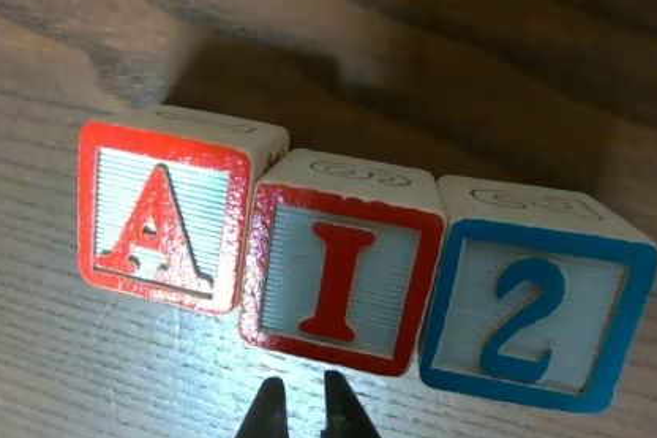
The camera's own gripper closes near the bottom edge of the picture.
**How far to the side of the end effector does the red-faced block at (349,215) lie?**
From here, 0.4 in right.

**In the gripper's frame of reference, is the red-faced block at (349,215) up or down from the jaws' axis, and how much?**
A correction of 1.6 in up.

